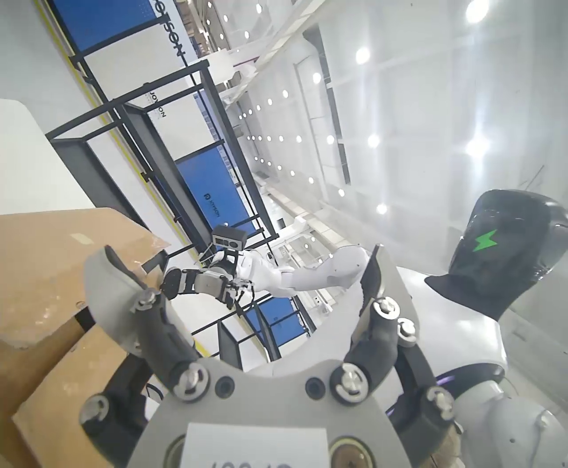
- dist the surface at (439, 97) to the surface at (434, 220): 2.25 meters
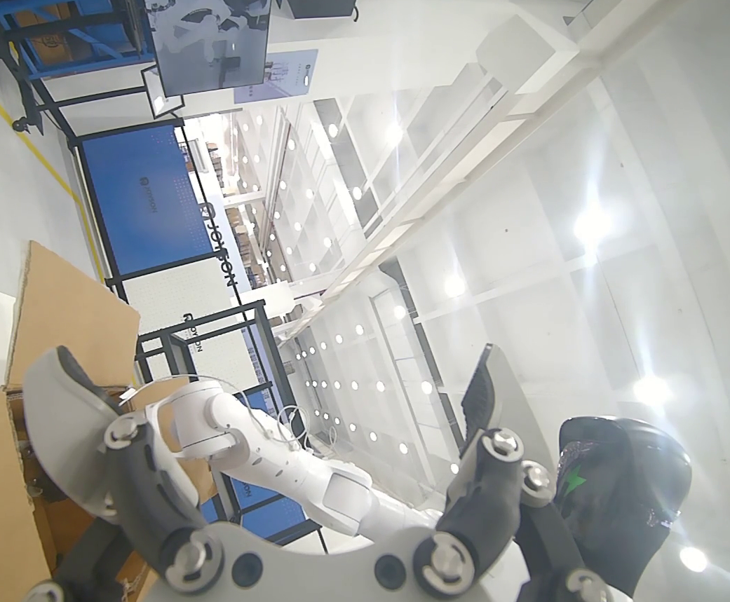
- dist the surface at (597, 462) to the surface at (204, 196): 3.71 meters
